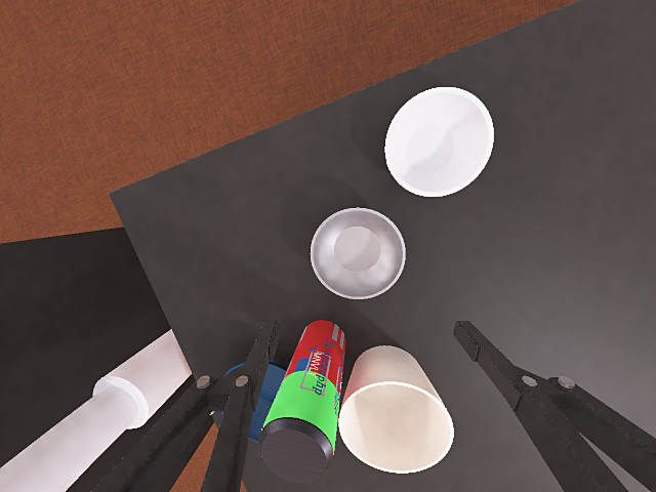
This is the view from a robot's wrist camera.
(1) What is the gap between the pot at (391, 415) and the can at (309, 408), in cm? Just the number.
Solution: 1.0
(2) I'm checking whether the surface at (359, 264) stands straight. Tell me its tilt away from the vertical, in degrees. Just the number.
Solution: 90
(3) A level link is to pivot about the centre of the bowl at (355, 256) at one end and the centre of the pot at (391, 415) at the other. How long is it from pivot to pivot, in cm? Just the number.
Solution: 16.3
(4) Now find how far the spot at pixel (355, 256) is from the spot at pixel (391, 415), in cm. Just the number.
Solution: 19.7
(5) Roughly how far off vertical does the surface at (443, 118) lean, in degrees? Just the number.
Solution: 55
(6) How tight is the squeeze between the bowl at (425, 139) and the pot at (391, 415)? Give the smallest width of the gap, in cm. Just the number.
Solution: 16.6
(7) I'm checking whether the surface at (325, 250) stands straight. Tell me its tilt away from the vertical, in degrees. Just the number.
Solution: 46
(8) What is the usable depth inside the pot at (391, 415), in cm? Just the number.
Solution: 5.9
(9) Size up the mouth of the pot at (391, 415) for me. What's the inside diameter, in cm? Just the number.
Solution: 9.9
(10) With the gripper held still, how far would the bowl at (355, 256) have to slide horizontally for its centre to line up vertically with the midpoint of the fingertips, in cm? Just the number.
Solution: 1.9
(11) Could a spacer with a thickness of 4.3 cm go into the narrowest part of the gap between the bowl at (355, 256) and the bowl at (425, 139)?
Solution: No
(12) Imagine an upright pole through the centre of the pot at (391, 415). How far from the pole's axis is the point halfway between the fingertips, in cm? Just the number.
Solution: 14.4
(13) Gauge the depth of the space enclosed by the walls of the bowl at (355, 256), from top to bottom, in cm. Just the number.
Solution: 2.6
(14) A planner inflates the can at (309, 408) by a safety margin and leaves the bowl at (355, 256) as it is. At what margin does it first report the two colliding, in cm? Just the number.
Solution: 4.7
